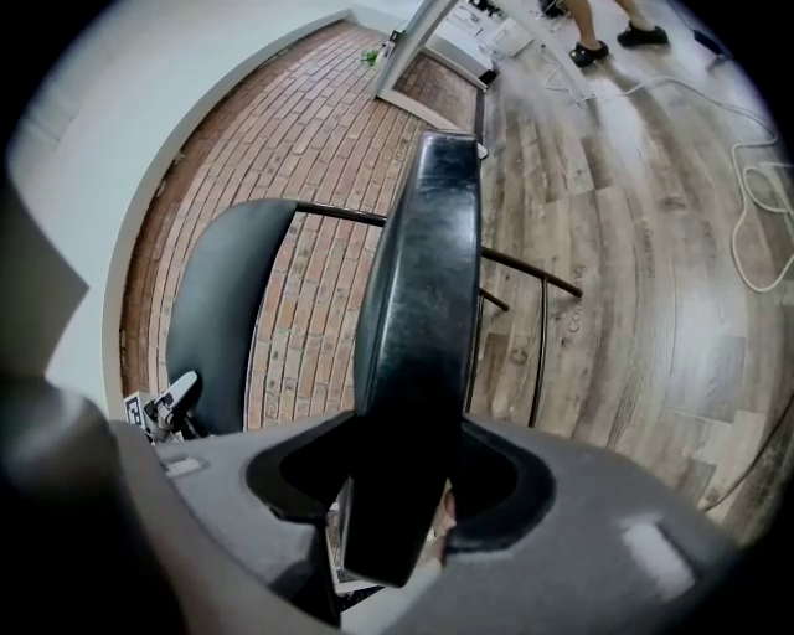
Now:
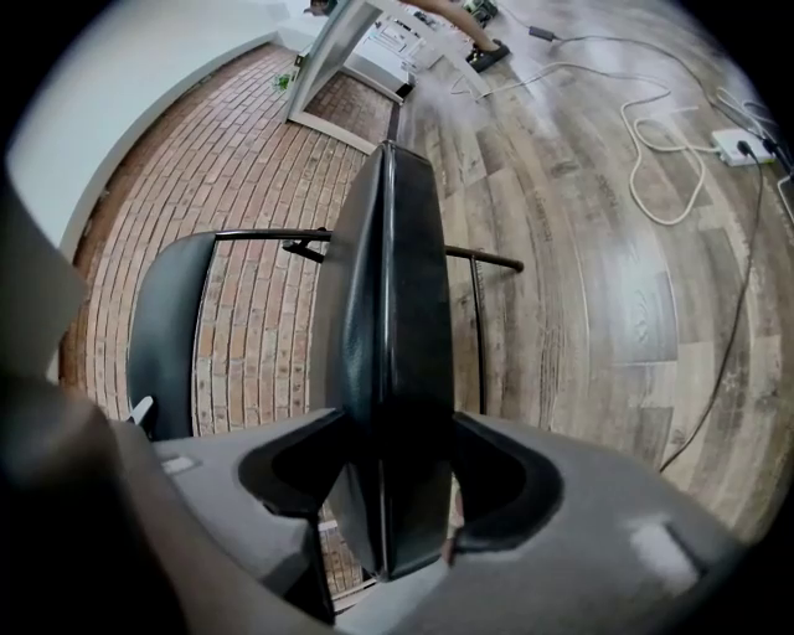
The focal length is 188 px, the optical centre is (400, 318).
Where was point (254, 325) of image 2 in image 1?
[338, 304]
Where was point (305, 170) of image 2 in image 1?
[397, 151]
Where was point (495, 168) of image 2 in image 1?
[604, 183]
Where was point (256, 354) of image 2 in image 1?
[335, 332]
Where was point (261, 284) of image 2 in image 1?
[348, 264]
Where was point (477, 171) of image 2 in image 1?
[583, 182]
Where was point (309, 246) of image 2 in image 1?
hidden
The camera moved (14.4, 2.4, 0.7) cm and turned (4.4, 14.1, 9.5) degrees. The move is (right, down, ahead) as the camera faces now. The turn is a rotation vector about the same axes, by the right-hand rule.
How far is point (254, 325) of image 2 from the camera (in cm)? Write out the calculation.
Same point in image 1: (338, 304)
Lens distortion: too large to triangulate
Depth ≈ 59.0 cm
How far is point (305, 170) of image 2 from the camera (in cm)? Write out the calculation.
Same point in image 1: (397, 151)
Lens distortion: too large to triangulate
Depth ≈ 73.1 cm
